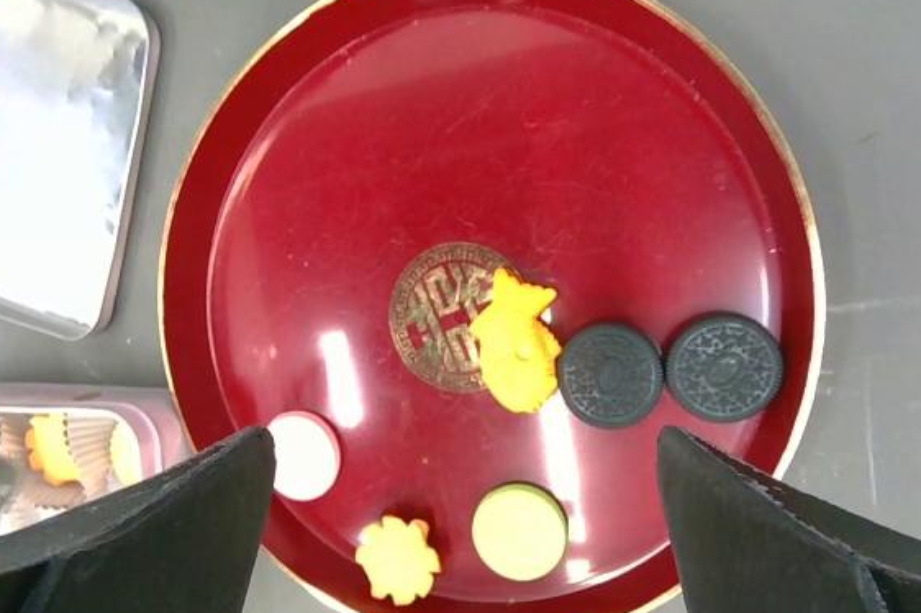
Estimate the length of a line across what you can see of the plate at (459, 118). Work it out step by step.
Physical size ≈ 30.0 cm
Edges: (268, 548), (710, 44)
Size in the image = √((710 - 268)² + (548 - 44)²) = 670 px
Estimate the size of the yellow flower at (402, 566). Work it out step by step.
Physical size ≈ 4.0 cm
Edges: (381, 520), (416, 597)
Size in the image = √((416 - 381)² + (597 - 520)²) = 85 px
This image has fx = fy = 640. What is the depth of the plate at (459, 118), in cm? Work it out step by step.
Distance from the camera = focal length × physical size / size in the image = 640 × 30.0 / 670 = 28.7 cm
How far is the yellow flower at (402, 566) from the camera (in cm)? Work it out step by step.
Distance from the camera = focal length × physical size / size in the image = 640 × 4.0 / 85 = 30.1 cm
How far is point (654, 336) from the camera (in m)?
0.28
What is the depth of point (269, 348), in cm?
33.1
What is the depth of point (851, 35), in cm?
25.0
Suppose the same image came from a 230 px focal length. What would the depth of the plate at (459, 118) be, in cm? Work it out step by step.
Distance from the camera = focal length × physical size / size in the image = 230 × 30.0 / 670 = 10.3 cm
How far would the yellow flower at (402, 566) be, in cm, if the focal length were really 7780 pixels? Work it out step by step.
Distance from the camera = focal length × physical size / size in the image = 7780 × 4.0 / 85 = 366.1 cm
